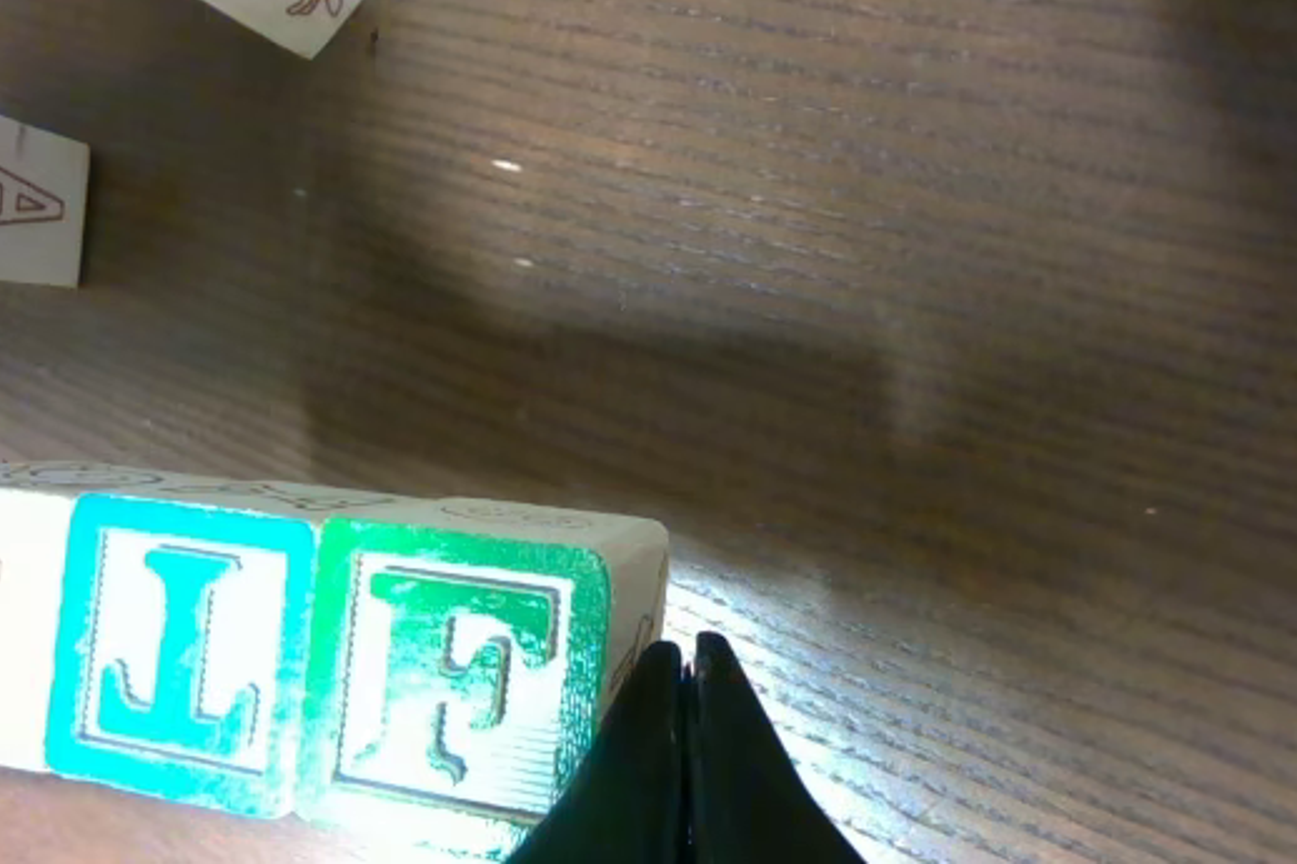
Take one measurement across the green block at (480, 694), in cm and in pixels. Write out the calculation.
True size ≈ 2.8 cm
Edge pixels: (308, 675), (599, 708)
Apparent size = sqrt((599 - 308)^2 + (708 - 675)^2) = 293 px
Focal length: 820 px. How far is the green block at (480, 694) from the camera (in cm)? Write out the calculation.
Depth = focal length * true size / apparent size = 820 * 2.8 / 293 = 7.8 cm
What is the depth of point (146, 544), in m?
0.08
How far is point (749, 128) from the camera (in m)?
0.13
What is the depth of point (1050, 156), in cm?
12.0
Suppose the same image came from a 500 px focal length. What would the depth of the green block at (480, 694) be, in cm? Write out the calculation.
Depth = focal length * true size / apparent size = 500 * 2.8 / 293 = 4.8 cm
